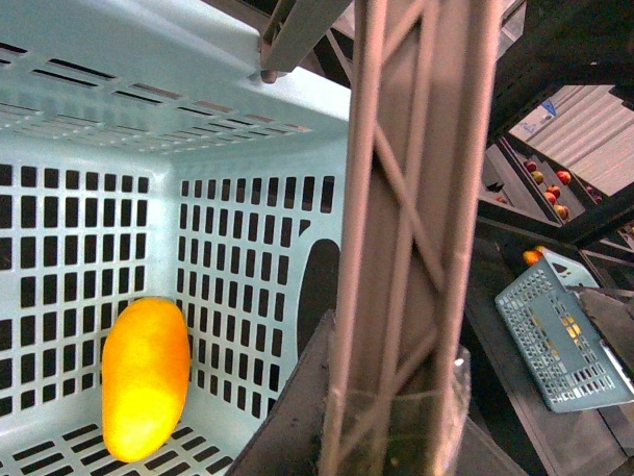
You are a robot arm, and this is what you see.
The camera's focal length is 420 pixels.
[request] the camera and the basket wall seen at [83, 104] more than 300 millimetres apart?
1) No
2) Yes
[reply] 1
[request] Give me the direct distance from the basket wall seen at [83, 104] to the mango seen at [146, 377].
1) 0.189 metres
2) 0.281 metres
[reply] 1
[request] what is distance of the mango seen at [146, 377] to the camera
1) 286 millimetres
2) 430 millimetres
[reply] 1
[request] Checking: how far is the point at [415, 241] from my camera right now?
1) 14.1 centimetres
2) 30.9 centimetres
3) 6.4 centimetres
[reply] 3
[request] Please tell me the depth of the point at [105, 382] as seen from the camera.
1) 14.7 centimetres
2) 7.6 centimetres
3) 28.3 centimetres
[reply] 3
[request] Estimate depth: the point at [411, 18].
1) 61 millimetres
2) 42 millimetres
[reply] 1
